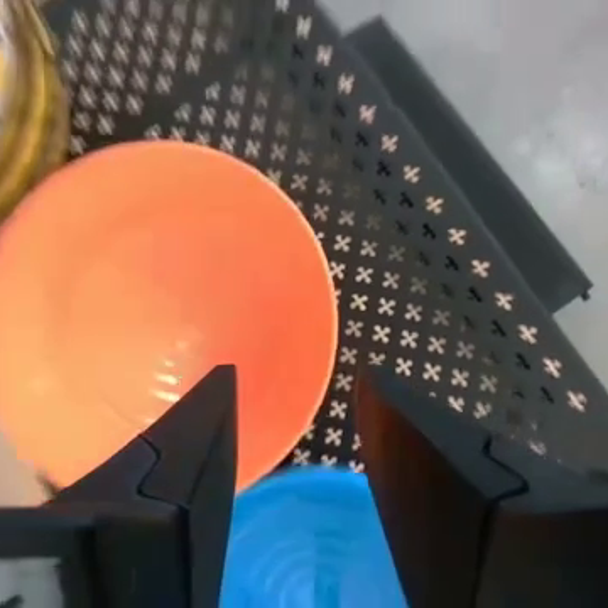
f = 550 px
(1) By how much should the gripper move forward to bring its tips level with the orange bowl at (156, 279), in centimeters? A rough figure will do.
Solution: 11 centimeters.
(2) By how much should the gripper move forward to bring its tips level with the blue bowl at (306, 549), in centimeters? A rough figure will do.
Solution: 6 centimeters.
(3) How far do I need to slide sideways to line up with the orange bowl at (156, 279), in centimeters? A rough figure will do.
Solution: Left: 5 centimeters.
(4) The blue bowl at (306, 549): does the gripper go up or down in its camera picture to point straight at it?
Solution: Down.
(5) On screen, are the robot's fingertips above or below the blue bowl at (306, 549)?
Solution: Above.
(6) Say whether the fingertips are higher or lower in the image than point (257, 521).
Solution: Higher.
